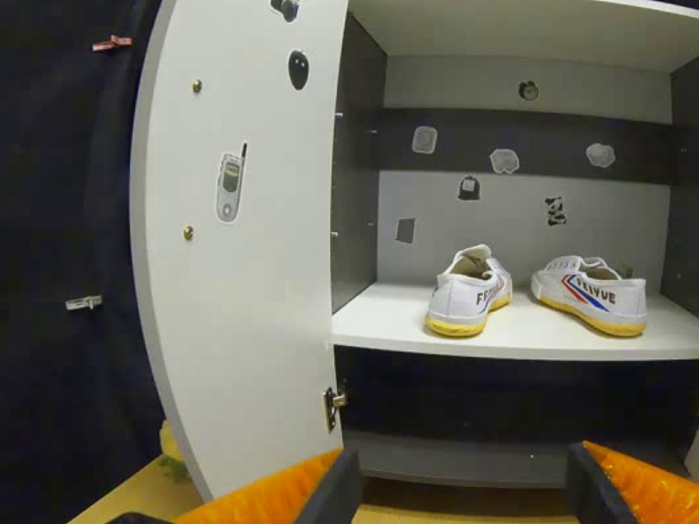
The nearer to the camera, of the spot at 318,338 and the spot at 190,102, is the spot at 190,102.
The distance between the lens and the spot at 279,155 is 33.4 cm.
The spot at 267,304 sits 33.8 cm from the camera.
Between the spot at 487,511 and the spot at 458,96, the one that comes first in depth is the spot at 487,511.
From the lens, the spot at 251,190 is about 30.3 cm away.
